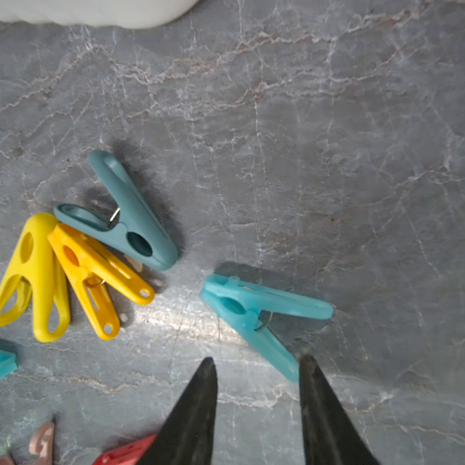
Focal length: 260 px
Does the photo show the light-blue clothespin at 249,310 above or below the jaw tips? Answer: The light-blue clothespin at 249,310 appears above the jaw tips in the photo.
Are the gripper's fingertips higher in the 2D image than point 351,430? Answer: Yes.
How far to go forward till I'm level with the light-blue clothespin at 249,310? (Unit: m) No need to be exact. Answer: Close to 0.02 m.
